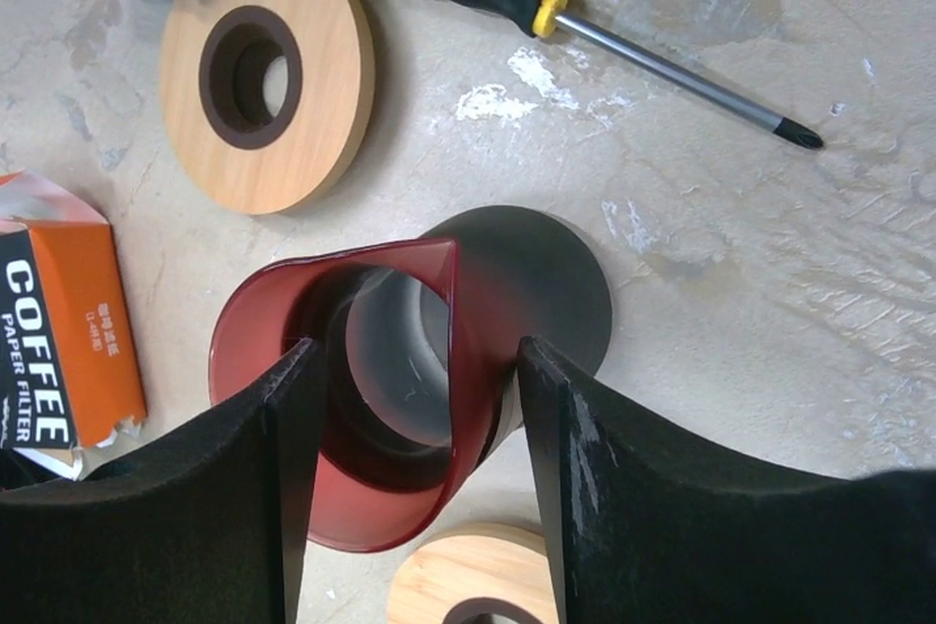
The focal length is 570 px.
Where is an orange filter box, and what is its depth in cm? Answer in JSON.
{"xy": [25, 284], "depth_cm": 32.6}
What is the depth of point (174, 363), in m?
0.35
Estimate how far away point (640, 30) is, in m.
0.20
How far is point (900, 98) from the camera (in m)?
0.17
